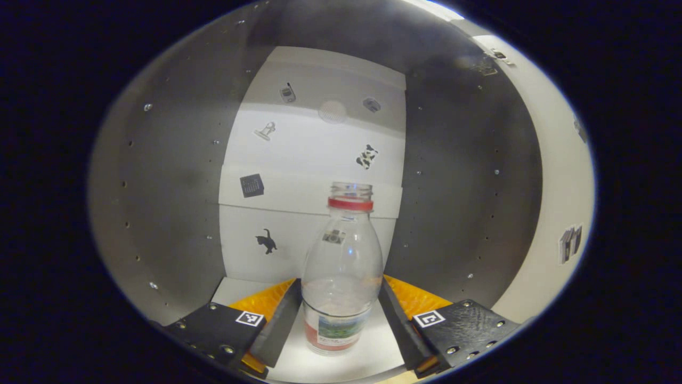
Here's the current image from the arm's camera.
**I'm checking: point (293, 190) further than 25 in from the camera?**
No

**I'm checking: point (370, 153) further than 20 in from the camera?**
No

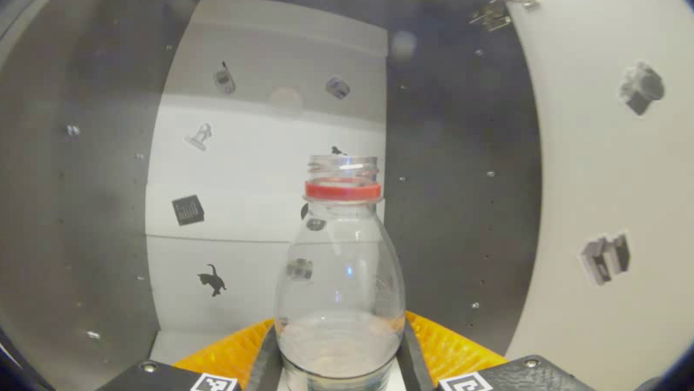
**I'm checking: point (130, 167) further than 5 in from the camera?**
Yes

**I'm checking: point (215, 112) further than 10 in from the camera?**
Yes

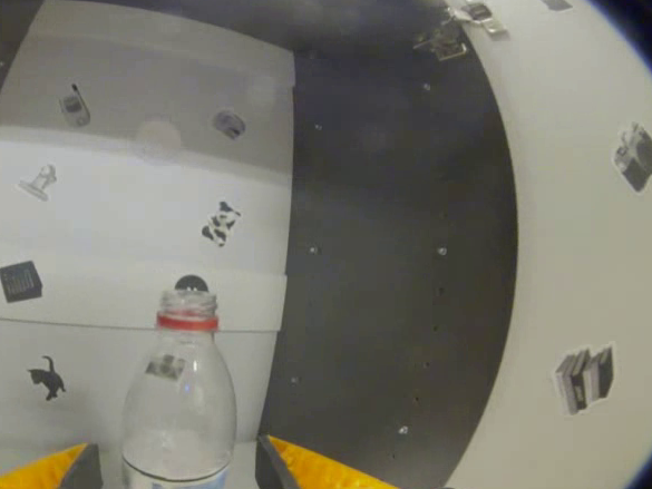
**I'm checking: point (380, 125) further than 10 in from the camera?**
Yes

**I'm checking: point (293, 70) further than 40 in from the camera?**
No

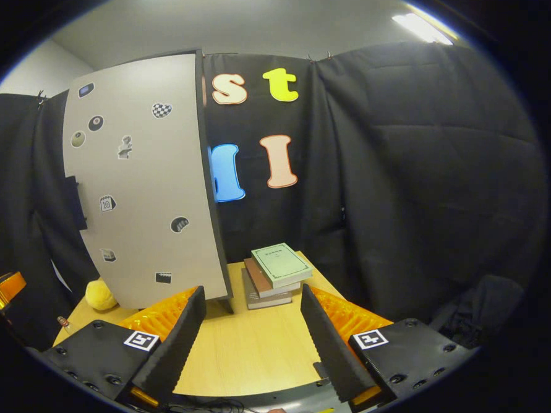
**I'm checking: point (287, 332) further than 53 in from the camera?**
No

**I'm checking: point (411, 201) further than 60 in from the camera?**
No

